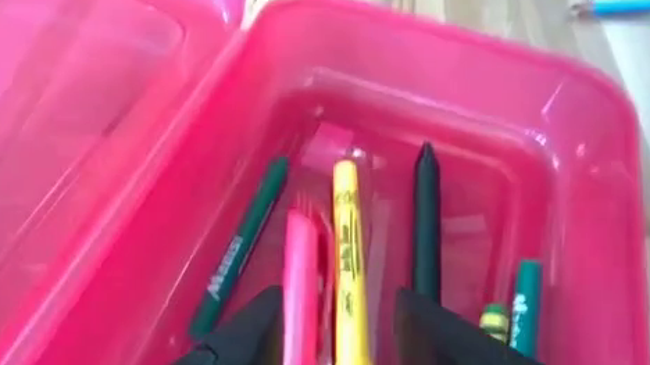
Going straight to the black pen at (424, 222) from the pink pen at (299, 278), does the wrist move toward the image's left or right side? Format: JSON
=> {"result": "right"}
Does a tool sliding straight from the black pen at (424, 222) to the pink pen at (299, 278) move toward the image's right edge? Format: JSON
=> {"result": "no"}
